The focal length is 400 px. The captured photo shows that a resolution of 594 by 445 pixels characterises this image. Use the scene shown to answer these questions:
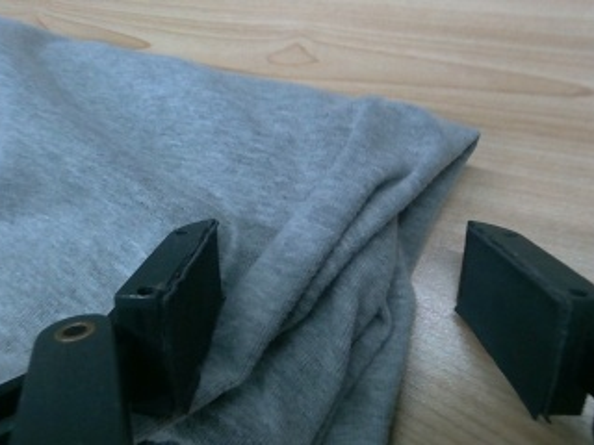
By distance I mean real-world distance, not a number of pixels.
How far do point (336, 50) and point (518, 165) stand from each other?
3.11 inches

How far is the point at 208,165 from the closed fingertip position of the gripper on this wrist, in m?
0.05

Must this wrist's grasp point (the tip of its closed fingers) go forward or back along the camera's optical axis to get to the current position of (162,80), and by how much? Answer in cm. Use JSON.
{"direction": "forward", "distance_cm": 4.0}

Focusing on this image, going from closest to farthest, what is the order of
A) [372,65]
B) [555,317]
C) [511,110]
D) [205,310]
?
[555,317] < [205,310] < [511,110] < [372,65]

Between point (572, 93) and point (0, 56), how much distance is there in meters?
0.21

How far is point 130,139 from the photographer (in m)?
0.14

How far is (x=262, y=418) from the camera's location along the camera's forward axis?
80 millimetres

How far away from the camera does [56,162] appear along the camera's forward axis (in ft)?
0.44

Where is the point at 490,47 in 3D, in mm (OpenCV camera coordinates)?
(66, -60, 135)

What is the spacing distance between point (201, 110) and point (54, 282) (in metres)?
0.07

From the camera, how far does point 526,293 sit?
6.7 cm

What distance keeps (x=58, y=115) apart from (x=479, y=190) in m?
0.15

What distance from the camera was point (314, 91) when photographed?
13.2 centimetres

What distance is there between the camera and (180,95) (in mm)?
145

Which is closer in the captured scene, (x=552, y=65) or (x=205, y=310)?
(x=205, y=310)

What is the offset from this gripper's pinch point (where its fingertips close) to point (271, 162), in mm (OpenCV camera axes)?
(-18, -24, 6)

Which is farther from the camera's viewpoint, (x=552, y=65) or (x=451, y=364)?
(x=552, y=65)

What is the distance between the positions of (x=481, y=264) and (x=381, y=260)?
2.2 centimetres

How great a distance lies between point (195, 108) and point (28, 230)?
0.06 meters

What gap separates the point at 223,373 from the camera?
83mm

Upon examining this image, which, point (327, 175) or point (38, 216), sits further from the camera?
point (38, 216)

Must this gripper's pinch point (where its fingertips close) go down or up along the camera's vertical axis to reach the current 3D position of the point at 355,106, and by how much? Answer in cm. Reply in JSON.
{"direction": "up", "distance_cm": 4.0}

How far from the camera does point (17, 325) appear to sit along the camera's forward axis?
0.339 ft

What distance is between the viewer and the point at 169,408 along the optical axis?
0.235 ft

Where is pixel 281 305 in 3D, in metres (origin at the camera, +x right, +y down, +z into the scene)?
(-0.003, 0.018, 0.086)

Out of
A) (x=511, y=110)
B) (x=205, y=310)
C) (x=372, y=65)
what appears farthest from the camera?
(x=372, y=65)

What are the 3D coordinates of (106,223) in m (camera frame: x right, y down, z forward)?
(-0.054, 0.000, 0.116)
